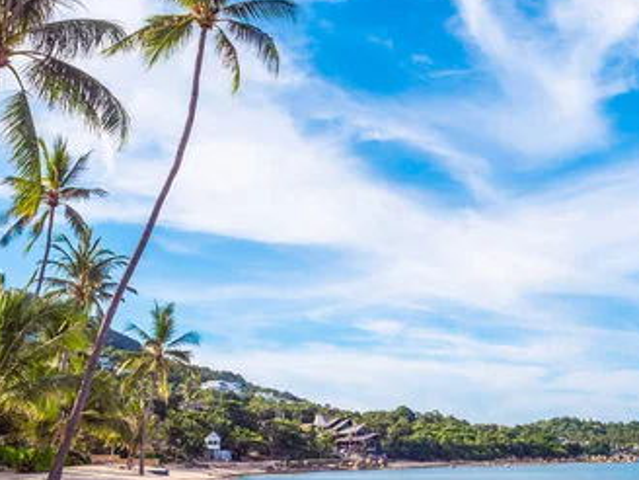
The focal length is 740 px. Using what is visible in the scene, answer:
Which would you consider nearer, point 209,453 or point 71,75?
point 71,75

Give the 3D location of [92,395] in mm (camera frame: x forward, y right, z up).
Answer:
(31282, -9119, -6363)

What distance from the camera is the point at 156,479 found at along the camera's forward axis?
32.6 meters

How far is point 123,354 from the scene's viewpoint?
152ft

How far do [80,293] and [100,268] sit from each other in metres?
1.36

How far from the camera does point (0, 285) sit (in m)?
18.9

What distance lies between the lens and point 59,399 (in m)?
20.0

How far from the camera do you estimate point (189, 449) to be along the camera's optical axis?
65.6 metres

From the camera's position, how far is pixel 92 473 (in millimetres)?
32470

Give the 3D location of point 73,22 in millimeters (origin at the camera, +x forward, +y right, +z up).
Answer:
(16727, -5099, 4530)

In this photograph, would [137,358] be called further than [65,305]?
Yes

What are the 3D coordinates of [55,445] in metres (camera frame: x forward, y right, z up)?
(34.02, -11.53, -9.14)

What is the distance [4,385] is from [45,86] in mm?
7037

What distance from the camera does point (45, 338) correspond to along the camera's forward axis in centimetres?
2183

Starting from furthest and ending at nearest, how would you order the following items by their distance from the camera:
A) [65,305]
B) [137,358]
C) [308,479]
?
[308,479] > [137,358] > [65,305]

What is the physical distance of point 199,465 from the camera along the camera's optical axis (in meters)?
65.1

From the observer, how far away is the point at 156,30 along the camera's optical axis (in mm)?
19116

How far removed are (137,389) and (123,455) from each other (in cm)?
1768

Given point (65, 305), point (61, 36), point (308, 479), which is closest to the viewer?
point (61, 36)

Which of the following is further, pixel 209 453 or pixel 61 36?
pixel 209 453

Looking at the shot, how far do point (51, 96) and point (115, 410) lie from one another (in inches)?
857

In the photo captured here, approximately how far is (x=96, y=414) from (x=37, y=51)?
22.0 meters

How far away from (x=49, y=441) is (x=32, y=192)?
19.5m
